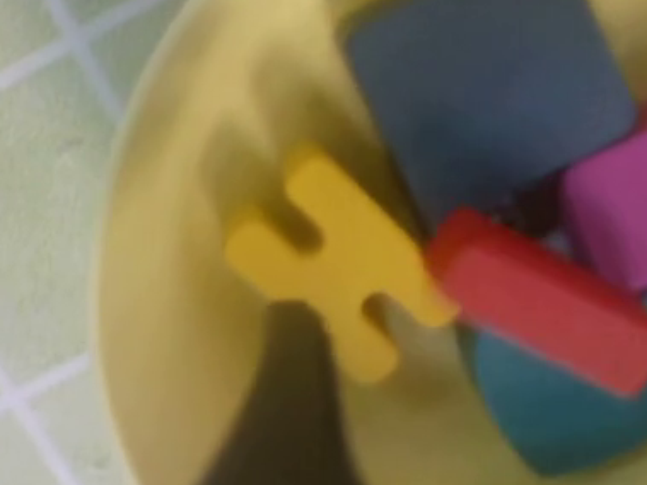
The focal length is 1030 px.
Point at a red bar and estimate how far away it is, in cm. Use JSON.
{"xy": [548, 298], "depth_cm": 14.3}
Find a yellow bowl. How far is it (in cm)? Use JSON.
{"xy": [159, 274], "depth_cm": 14.7}
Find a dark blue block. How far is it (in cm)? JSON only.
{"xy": [490, 67], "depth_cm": 14.7}
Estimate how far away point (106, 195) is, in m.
0.126
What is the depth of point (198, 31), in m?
0.124
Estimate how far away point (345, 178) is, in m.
0.152
